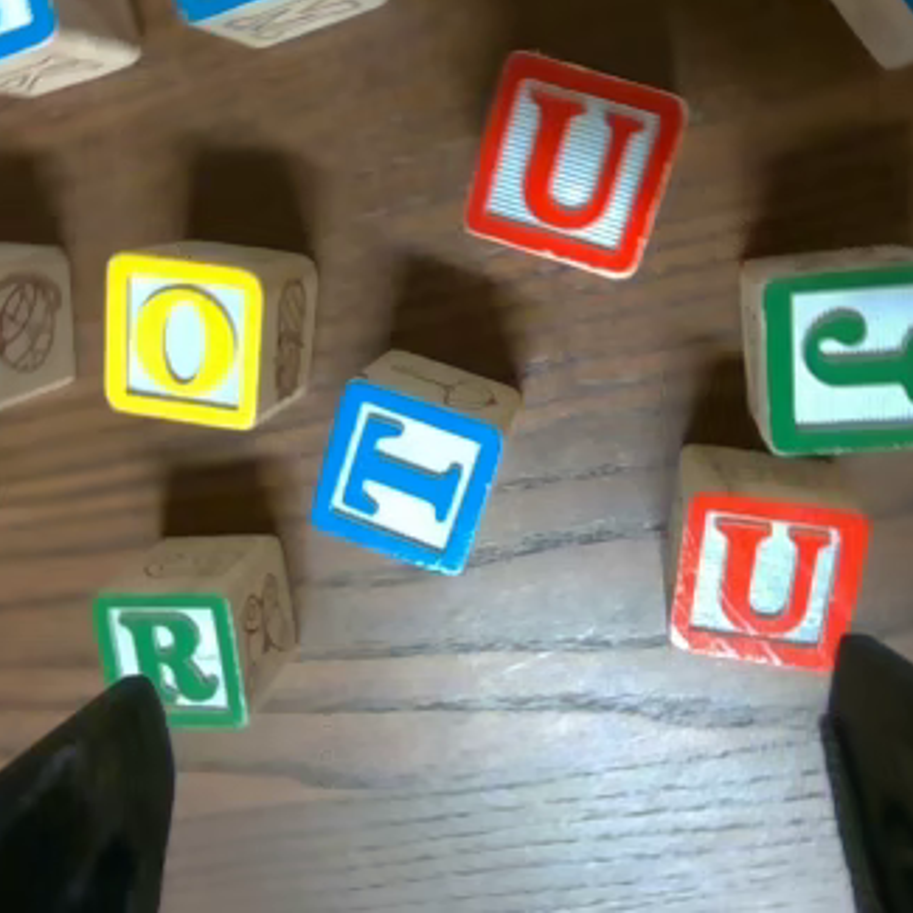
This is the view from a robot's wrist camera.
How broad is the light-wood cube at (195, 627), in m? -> That'd be about 0.042 m.
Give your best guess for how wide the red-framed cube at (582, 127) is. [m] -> Approximately 0.030 m.
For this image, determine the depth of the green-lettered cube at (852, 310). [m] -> Maybe 0.146 m.
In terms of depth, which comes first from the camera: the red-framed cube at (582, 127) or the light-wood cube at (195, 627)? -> That's the red-framed cube.
